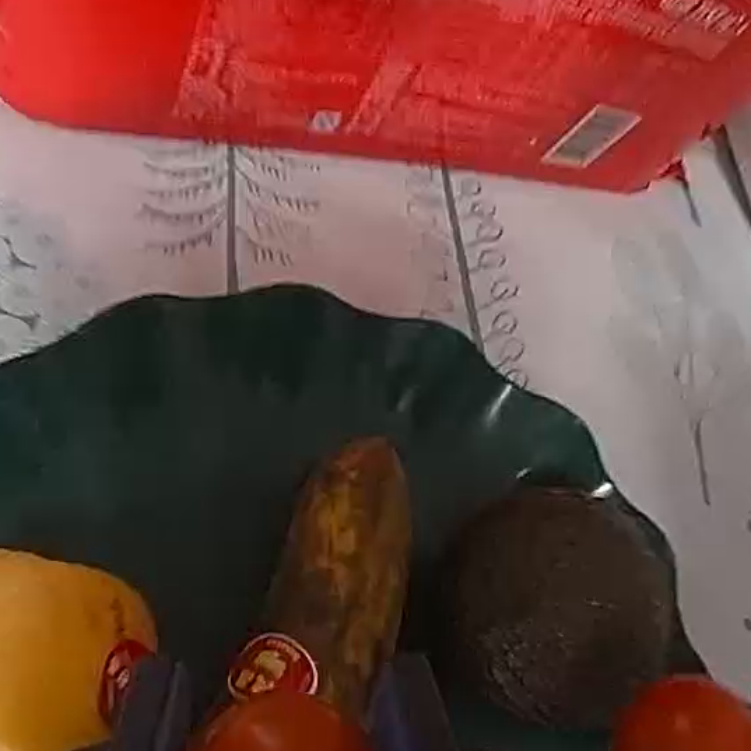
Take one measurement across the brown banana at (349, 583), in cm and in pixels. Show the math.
Actual size ≈ 3.2 cm
Opposite edges: (280, 556), (403, 605)
Size in pixels = sqrt((403 - 280)^2 + (605 - 556)^2) = 132 px
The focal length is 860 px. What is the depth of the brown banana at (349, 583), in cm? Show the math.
Distance = focal length * actual size / size in pixels = 860 * 3.2 / 132 = 20.8 cm
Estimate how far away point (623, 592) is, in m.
0.197
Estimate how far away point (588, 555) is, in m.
0.197
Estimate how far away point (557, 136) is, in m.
0.289
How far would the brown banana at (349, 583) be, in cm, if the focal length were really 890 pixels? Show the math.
Distance = focal length * actual size / size in pixels = 890 * 3.2 / 132 = 21.6 cm
